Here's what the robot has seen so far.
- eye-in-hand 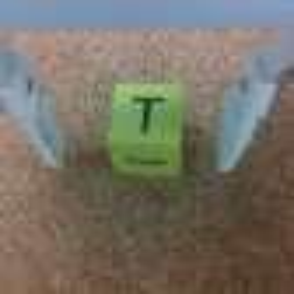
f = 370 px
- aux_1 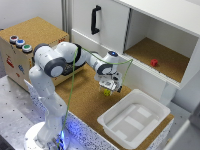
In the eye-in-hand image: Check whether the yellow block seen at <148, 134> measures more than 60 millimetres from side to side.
nope
